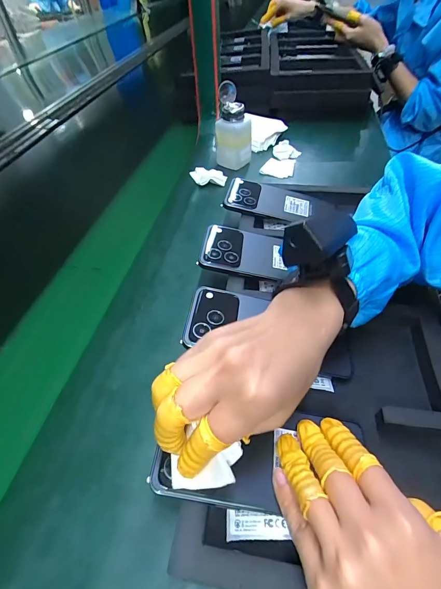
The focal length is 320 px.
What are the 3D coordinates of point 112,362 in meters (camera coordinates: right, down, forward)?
(-0.115, 0.073, 0.343)

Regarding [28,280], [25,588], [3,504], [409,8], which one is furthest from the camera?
[28,280]

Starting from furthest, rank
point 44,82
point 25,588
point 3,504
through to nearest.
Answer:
point 44,82, point 3,504, point 25,588

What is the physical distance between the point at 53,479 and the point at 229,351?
0.656ft

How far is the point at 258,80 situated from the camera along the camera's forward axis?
68.2cm

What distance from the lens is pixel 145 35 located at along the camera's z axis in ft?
6.862

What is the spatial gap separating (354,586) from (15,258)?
132.5cm

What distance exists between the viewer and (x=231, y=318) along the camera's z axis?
32.2 centimetres

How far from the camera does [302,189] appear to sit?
49.5 cm

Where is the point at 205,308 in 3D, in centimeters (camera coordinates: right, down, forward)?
(-1.5, 1.4, 32.4)

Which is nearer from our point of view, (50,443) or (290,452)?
(290,452)

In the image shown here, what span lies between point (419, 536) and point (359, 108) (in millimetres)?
798

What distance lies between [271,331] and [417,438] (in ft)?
0.544

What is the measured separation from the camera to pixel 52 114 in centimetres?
86.1

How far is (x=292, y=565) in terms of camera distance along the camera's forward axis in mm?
203

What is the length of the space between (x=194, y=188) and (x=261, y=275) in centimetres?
27.2

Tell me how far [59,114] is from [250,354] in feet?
3.101

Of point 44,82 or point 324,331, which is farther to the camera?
point 44,82

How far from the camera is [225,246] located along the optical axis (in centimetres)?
38.6

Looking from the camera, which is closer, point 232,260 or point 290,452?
point 290,452

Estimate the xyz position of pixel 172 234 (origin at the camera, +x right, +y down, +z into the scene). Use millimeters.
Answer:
(-73, -91, 489)

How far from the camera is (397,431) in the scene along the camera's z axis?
27.3cm

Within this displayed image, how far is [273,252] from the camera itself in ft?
1.314
